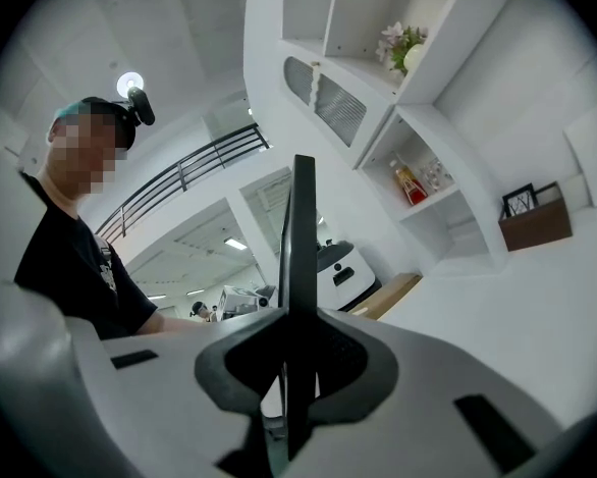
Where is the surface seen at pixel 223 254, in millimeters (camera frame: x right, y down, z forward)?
(-2068, 429, 4027)

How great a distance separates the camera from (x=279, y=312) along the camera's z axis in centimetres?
10.0

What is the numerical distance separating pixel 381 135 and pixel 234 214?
1883 millimetres

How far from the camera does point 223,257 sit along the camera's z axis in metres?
4.116

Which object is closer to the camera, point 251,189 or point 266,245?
point 266,245

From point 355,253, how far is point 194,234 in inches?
118.23

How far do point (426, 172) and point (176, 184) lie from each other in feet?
11.200

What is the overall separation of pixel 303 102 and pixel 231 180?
69.13 inches

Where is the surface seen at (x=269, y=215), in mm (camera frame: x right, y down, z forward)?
(-678, -545, 3529)

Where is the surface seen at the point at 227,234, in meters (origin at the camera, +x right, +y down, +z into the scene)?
(-1.657, -0.089, 3.432)

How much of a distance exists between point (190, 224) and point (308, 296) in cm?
267.3

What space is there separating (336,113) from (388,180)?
321mm

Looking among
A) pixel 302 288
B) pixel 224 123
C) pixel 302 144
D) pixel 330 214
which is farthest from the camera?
pixel 224 123

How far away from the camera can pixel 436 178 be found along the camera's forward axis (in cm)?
30.3

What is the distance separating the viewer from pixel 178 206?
194.5 centimetres

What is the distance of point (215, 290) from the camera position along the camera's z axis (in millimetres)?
4710

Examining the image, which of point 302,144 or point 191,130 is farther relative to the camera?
point 191,130

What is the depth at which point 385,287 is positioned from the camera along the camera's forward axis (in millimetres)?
816

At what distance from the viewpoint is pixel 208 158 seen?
8.073 ft

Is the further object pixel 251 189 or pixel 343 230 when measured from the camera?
pixel 251 189

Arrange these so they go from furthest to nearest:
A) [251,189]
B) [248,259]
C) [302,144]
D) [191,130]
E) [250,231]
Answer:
1. [248,259]
2. [191,130]
3. [251,189]
4. [250,231]
5. [302,144]

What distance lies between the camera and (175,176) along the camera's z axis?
2.367 m

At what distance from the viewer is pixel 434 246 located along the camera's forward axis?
1.586ft
